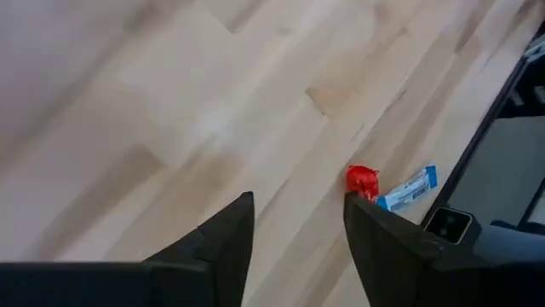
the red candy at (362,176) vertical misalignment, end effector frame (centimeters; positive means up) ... -6.3
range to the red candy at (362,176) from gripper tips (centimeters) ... 19.9
